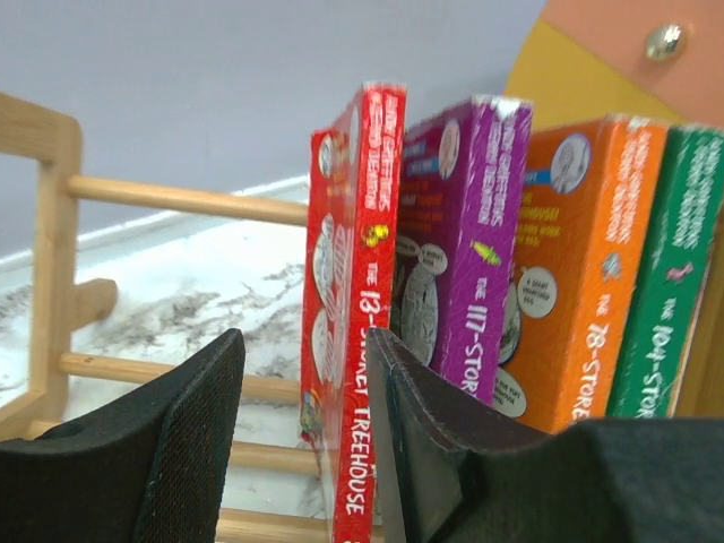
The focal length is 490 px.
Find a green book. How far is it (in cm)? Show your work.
Pixel: (698, 155)
Opposite edges: (640, 266), (702, 280)
Apparent span = sqrt((702 - 640)^2 + (280 - 266)^2) = 64 px
Actual span ≈ 2.4 cm
Distance from the camera = focal length * actual span / apparent span = 490 * 2.4 / 64 = 18.4 cm
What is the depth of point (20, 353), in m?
0.370
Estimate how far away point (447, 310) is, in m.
0.186
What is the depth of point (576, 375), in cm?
18.8
